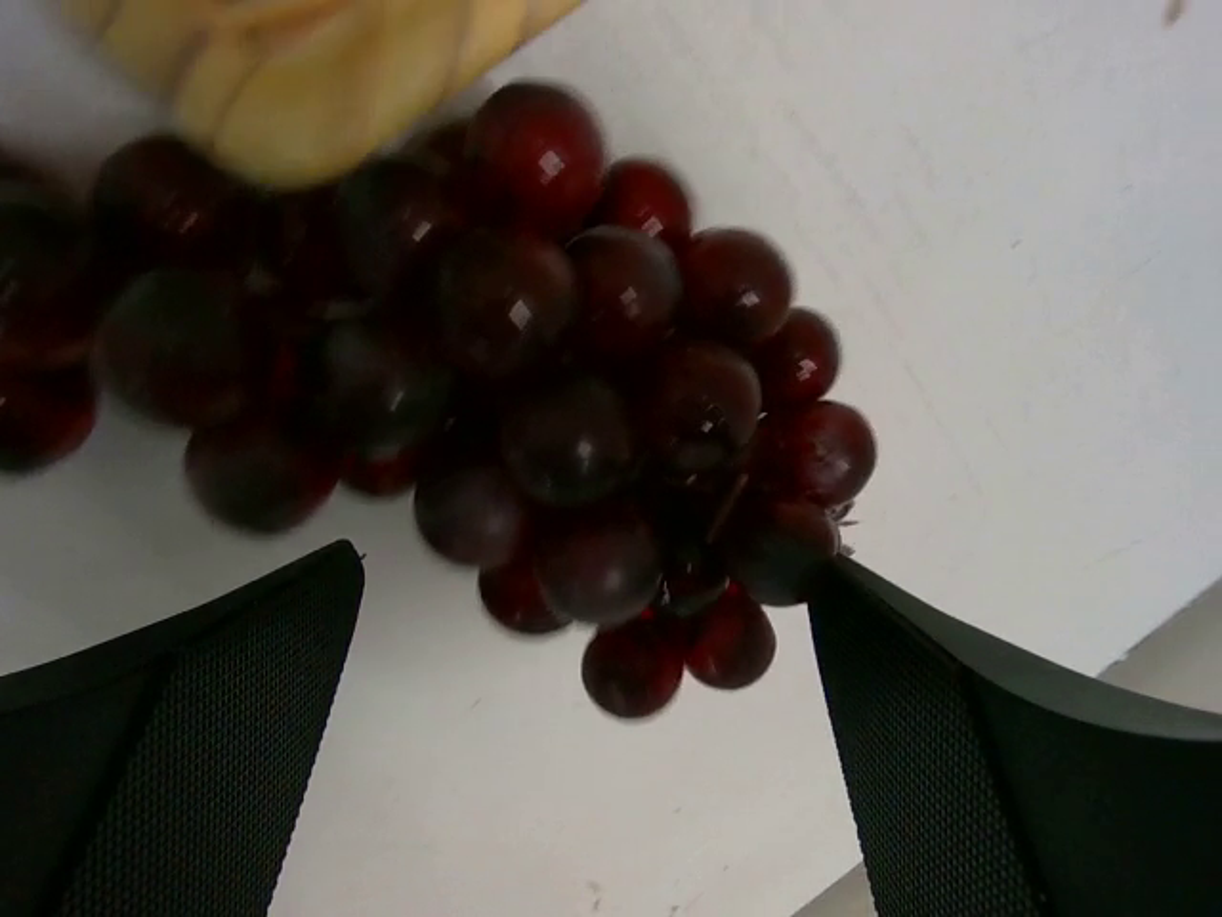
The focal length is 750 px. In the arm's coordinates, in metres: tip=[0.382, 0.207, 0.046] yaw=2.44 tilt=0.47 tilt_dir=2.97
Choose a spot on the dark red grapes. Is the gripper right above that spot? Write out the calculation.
Dark red grapes: at (554, 402)
Where the gripper would land: (528, 463)
Error right in the image ≈ -0.009 m, ignoring height (the point only appears right of the landing spot because of the viewpoint)
Error up in the image ≈ 0.048 m
Image right, in the arm's axes = (cos(yaw), sin(yaw)) = (cos(2.44), sin(2.44)) = (-0.764, 0.645)
Image up, in the arm's axes = (-sin(yaw), cos(yaw)) = (-0.645, -0.764)
Move = error right × image right + error up × image up = -0.009 × (-0.764, 0.645) + 0.048 × (-0.645, -0.764) = (-0.024, -0.042) m
Goal = tip + move = (0.382, 0.207) + (-0.024, -0.042) = (0.358, 0.165) m
Distance to move = √((-0.024)² + (-0.042)²) = 0.048 m
Lined up (within 0.02 m)? 0.048 ≥ 0.02, so no
